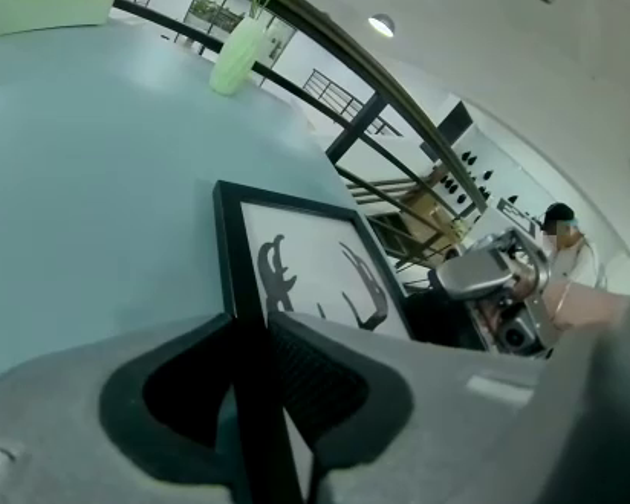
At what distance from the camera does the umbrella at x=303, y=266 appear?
I don't see the umbrella anywhere in the frame.
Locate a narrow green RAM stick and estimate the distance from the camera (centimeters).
This image doesn't seem to have a narrow green RAM stick in it.
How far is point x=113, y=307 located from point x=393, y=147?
about 332.9 cm
